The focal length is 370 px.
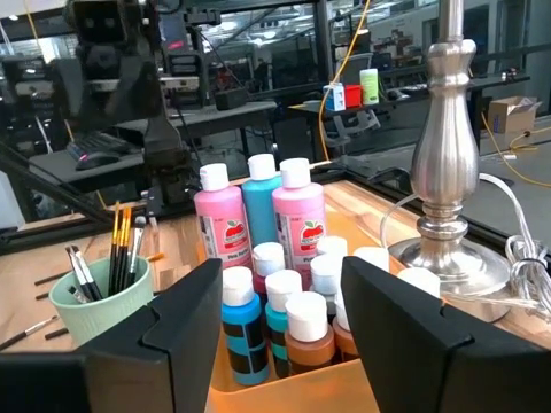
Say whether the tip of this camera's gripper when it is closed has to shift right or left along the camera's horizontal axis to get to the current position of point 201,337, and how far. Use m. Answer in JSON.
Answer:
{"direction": "left", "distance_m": 0.019}

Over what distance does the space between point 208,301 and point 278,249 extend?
0.815ft

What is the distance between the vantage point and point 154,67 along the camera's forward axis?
1.114ft

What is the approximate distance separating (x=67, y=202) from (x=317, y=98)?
118.22 inches

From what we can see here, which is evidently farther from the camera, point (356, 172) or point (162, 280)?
point (356, 172)

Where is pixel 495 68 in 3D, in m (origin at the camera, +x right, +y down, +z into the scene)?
(2.562, -1.618, 4.482)

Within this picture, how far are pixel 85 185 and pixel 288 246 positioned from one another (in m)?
0.873

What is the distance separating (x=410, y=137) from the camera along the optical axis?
3875 mm

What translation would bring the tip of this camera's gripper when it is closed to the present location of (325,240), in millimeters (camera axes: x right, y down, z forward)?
(39, 10, 215)

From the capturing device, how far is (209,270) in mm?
94

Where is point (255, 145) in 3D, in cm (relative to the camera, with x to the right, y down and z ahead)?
(-18.3, -54.1, 328.8)

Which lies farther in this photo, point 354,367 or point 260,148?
point 260,148

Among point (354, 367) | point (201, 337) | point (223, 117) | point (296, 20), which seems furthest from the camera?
point (296, 20)

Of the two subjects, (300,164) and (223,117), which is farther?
(223,117)

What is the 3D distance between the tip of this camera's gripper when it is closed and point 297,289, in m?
0.166

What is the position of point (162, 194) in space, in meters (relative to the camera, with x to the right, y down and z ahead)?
(-0.232, -0.024, 0.748)

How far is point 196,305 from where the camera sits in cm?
7.3

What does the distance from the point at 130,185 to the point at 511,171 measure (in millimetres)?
3348

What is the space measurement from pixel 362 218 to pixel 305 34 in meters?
3.378

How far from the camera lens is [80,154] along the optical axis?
3.814 ft

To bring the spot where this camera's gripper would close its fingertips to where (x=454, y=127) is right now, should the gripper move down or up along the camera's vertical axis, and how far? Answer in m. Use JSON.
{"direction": "up", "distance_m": 0.087}

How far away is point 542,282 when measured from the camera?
1.065 ft

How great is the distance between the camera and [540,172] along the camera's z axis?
3.236 m

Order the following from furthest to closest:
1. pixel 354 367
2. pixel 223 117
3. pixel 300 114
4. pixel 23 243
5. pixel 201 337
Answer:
1. pixel 300 114
2. pixel 223 117
3. pixel 23 243
4. pixel 354 367
5. pixel 201 337

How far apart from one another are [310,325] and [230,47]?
12.025ft

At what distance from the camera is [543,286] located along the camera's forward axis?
32.4 cm

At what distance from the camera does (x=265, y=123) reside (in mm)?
1250
